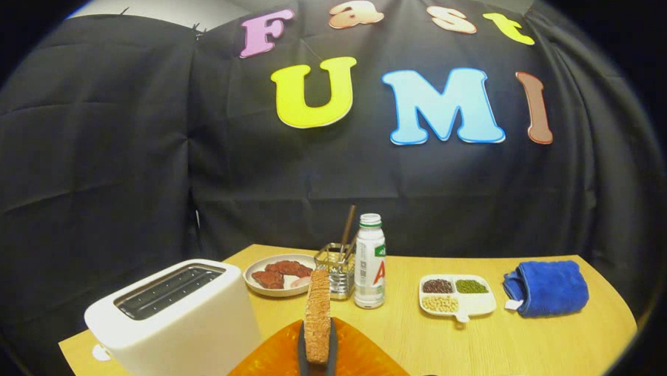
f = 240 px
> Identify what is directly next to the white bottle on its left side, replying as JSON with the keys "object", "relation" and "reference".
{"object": "metal basket-like holder", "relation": "left of", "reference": "white bottle"}
> Are the camera and point x=338, y=369 separated by more than 5 cm? True or false?
True
> How far is the white bottle @ x=369, y=262 beyond the white toaster @ x=173, y=327 as seen from the camera, in centimetres?
24.8 cm
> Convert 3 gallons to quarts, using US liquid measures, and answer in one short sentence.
Three US gallons equal 12 quarts.
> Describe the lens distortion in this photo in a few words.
Wide-angle, fisheye-like, with dark corners.
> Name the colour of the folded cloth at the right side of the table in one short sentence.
The folded cloth is blue.
